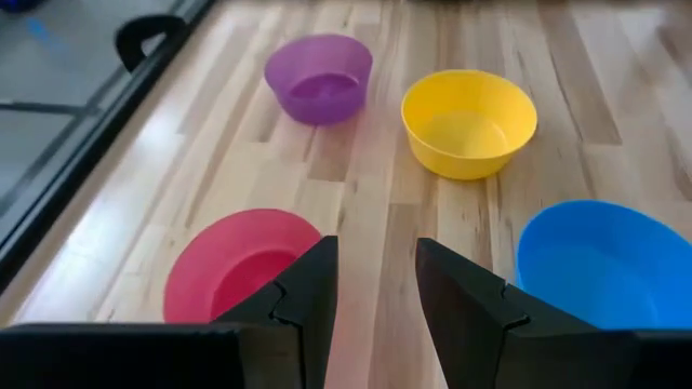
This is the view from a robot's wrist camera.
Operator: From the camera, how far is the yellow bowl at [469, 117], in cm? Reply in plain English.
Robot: From the lens, the yellow bowl at [469, 117] is about 37.1 centimeters away.
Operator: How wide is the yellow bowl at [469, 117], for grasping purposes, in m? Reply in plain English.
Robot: The real width of the yellow bowl at [469, 117] is roughly 0.115 meters.
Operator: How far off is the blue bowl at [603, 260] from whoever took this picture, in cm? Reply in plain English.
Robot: In this image, the depth of the blue bowl at [603, 260] is roughly 27.2 centimeters.
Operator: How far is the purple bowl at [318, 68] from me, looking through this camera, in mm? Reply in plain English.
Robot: The depth of the purple bowl at [318, 68] is 440 millimeters.
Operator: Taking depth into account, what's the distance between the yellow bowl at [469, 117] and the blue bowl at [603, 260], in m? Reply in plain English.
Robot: Measured point to point, the yellow bowl at [469, 117] and the blue bowl at [603, 260] are 0.183 meters apart.
